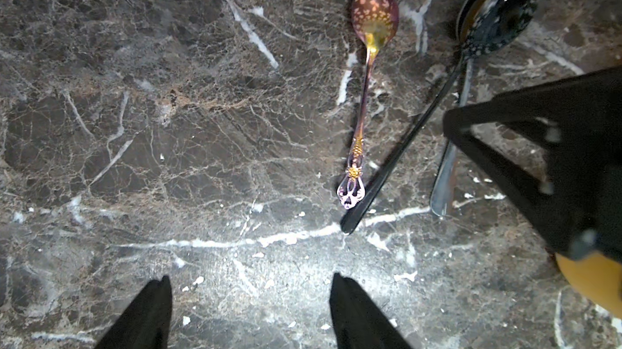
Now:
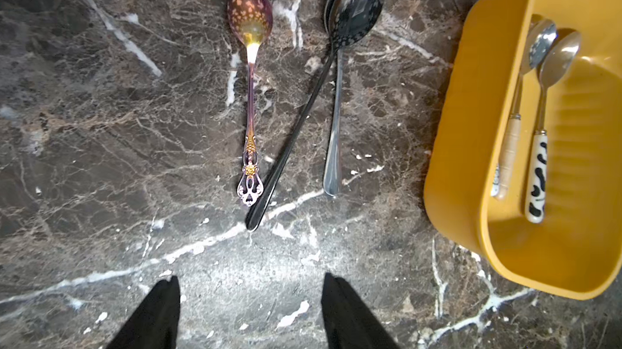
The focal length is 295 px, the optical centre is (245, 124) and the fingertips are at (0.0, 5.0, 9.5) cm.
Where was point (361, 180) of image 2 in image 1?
[476, 206]
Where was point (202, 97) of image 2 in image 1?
[314, 93]
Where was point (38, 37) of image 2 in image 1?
[177, 23]
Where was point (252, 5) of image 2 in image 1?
[377, 5]
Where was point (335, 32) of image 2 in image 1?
[469, 40]
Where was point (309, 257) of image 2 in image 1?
[403, 275]
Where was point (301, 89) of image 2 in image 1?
[418, 97]
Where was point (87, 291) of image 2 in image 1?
[189, 253]
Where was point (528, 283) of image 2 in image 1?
out of view
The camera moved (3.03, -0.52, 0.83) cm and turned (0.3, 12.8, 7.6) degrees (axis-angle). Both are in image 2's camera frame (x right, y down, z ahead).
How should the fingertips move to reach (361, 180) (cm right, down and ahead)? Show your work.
In image 1: (476, 206)
Lens distortion: small
With the camera's turn undone = (476, 206) rotated by (-0.3, -12.8, -7.6) degrees = (392, 174)
Disparity in x = 392 - 361 = 31 px
Pixels from centre = 392 - 245 = 147 px
Depth = (focal length * move right - pixels from centre * move ahead) / disparity = (295 * 3.03 - 147 * 0.83) / 31 = (893.85 - 122.01) / 31 = 771.84 / 31 = 24.9 cm
Right of the camera: about 9.8 cm
Down from the camera: about 4.5 cm
Offset = (right, down, depth) - fingertips = (9.8, 4.5, 24.9) - (0.0, 5.0, 9.5) = (9.8, -0.5, 15.4) cm
Between the fingers? no
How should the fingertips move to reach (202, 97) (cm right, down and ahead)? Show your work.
In image 1: (314, 93)
Lens distortion: small
With the camera's turn undone = (314, 93) rotated by (-0.3, -12.8, -7.6) degrees = (243, 91)
Disparity in x = 243 - 202 = 41 px
Pixels from centre = 243 - 245 = -2 px
Depth = (focal length * move right - pixels from centre * move ahead) / disparity = (295 * 3.03 - (-2) * 0.83) / 41 = (893.85 - (-1.66)) / 41 = 895.51 / 41 = 21.8 cm
Right of the camera: about -3.2 cm
Down from the camera: about -1.8 cm
Offset = (right, down, depth) - fingertips = (-3.2, -1.8, 21.8) - (0.0, 5.0, 9.5) = (-3.2, -6.8, 12.3) cm
Between the fingers? no
